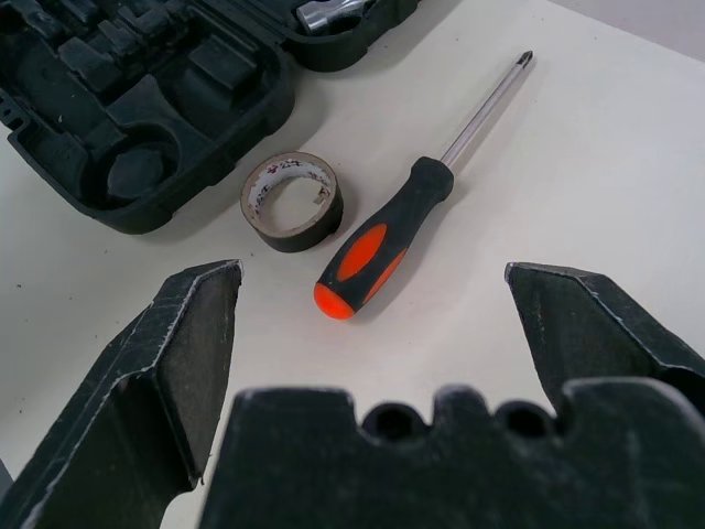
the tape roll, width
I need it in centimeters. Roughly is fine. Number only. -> 5
